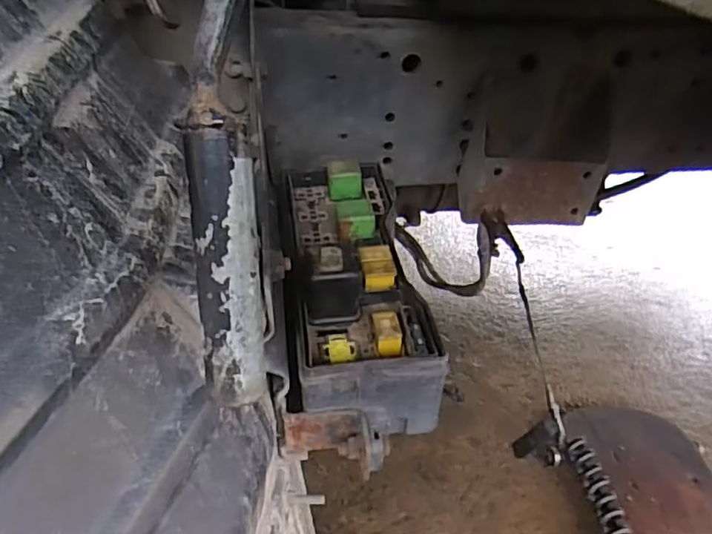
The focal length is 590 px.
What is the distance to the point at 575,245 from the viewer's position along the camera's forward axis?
68.89 inches

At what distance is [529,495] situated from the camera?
0.984m

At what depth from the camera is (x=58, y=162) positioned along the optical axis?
23.8cm

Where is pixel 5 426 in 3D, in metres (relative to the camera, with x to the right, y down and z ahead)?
(-0.115, 0.052, 0.195)

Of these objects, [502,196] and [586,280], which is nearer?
[502,196]

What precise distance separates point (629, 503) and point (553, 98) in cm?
63.2

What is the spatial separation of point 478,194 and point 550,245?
1170 mm

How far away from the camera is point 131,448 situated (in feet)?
0.791

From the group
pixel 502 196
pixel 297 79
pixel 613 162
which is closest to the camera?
pixel 297 79

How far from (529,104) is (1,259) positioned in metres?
0.563

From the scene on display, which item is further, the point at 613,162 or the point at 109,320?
the point at 613,162

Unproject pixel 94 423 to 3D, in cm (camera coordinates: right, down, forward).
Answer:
(-10.0, 6.0, 22.7)

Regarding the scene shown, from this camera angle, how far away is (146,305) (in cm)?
25.5

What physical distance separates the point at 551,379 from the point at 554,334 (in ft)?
0.567

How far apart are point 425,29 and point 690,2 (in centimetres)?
43.7

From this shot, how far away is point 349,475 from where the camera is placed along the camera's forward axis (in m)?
0.945

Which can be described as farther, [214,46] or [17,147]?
[17,147]

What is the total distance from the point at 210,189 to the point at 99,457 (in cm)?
11.9

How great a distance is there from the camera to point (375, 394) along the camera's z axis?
35.0 centimetres

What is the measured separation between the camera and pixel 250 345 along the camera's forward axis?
0.660 feet

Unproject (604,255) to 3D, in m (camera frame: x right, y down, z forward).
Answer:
(0.732, -0.034, 1.743)

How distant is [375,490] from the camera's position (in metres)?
0.907

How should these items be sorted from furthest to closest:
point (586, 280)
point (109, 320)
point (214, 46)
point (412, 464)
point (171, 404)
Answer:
1. point (586, 280)
2. point (412, 464)
3. point (171, 404)
4. point (109, 320)
5. point (214, 46)
